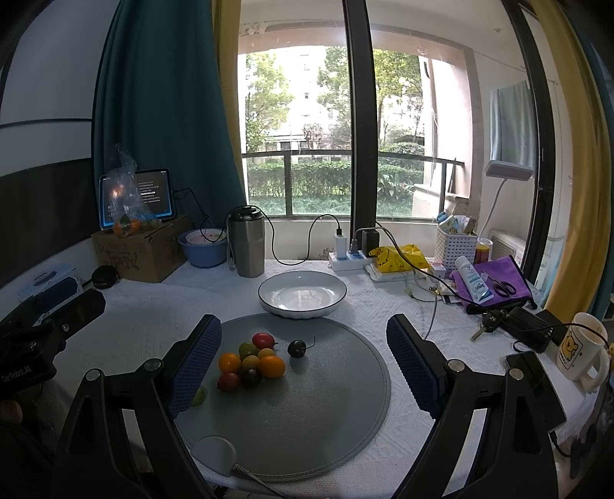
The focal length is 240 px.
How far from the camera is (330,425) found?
21.5 cm

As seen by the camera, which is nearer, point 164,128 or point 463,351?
point 463,351

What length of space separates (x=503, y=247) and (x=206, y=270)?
2.369m

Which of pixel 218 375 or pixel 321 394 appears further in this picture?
pixel 218 375

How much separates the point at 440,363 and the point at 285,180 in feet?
7.106

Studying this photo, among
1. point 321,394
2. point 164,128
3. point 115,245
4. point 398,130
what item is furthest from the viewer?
point 398,130

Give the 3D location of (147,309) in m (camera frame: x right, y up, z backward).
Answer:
(-0.337, -0.126, -0.423)

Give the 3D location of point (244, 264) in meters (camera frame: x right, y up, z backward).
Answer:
(-0.145, -0.034, -0.577)

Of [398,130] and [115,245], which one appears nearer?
[115,245]

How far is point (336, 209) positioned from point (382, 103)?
47.82 inches

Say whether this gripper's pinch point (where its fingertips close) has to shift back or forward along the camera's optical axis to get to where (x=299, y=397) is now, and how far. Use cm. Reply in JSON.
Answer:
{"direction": "forward", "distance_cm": 12.8}

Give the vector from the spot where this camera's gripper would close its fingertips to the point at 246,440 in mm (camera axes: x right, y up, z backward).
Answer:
(-64, -173, -65)

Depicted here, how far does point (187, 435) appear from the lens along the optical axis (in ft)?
0.612

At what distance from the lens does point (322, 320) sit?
415 mm

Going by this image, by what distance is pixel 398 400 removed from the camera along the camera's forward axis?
0.780 ft

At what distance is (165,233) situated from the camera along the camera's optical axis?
55.4 cm

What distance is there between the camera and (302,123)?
1.927 m

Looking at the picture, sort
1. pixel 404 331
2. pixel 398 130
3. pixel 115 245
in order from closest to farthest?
pixel 404 331 < pixel 115 245 < pixel 398 130

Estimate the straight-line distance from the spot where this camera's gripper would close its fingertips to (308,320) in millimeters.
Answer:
303

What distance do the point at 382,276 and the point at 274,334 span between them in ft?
0.948

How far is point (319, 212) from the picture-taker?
2219mm

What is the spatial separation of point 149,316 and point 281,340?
0.284m

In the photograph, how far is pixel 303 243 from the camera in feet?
7.080

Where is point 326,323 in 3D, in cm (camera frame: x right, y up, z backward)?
(4.3, -13.0, -40.7)

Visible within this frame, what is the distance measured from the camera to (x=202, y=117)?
529mm

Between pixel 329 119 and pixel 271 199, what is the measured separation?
93.1 cm

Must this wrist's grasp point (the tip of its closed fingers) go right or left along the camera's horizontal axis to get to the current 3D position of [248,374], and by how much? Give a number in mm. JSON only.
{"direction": "left", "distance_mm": 71}
